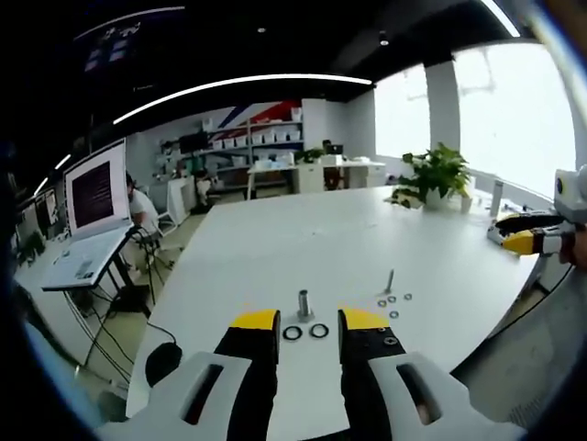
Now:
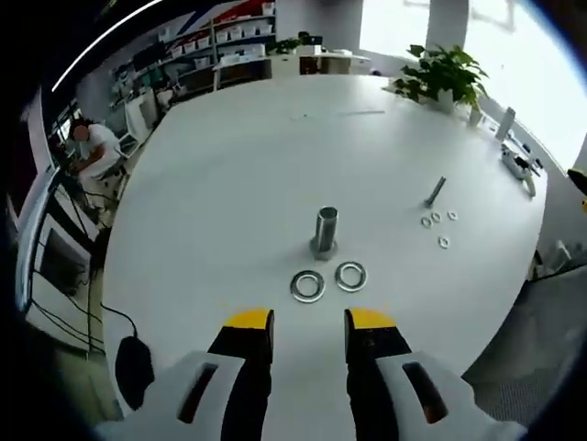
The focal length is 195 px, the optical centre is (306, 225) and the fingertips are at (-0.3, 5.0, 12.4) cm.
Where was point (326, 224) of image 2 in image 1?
[303, 297]
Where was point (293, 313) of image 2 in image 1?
[283, 347]
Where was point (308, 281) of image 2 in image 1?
[293, 331]
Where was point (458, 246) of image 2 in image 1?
[406, 317]
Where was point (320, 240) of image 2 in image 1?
[301, 309]
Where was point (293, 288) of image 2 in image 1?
[284, 334]
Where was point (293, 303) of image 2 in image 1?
[283, 342]
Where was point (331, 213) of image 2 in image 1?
[306, 291]
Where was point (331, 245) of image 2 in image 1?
[308, 313]
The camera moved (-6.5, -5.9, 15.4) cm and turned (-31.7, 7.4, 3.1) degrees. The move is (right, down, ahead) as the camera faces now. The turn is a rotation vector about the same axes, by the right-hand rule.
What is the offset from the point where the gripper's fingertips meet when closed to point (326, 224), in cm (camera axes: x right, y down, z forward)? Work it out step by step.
In image 1: (303, 297)
Lens distortion: small
With the camera's turn undone = (303, 297) rotated by (31.7, -7.4, -3.1) degrees = (279, 186)
Parallax in x = 279 - 326 = -47 px
Pixels from centre = 279 - 306 = -27 px
Depth = (focal length * move right - pixels from centre * move ahead) / parallax = (195 * (-6.5) - (-27) * 15.4) / (-47) = (-1267.5 - (-415.8)) / (-47) = -851.7 / (-47) = 18.1 cm
Right of the camera = (x - centre x) * depth / focal length = (326 - 306) * 18.1 / 195 = 1.9 cm
Down from the camera = (y - centre y) * depth / focal length = (224 - 225) * 18.1 / 195 = -0.1 cm
Offset = (right, down, depth) - fingertips = (1.9, -0.1, 18.1) - (-0.3, 5.0, 12.4) = (2.2, -5.1, 5.7) cm
Between the fingers? no
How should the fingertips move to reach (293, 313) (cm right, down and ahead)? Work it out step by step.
In image 1: (283, 347)
Lens distortion: too large to triangulate
Depth ≈ 18.5 cm
Right of the camera ≈ -1.4 cm
Down from the camera ≈ 9.0 cm
Offset = (right, down, depth) - fingertips = (-1.4, 9.0, 18.5) - (-0.3, 5.0, 12.4) = (-1.1, 4.0, 6.1) cm
Between the fingers? no
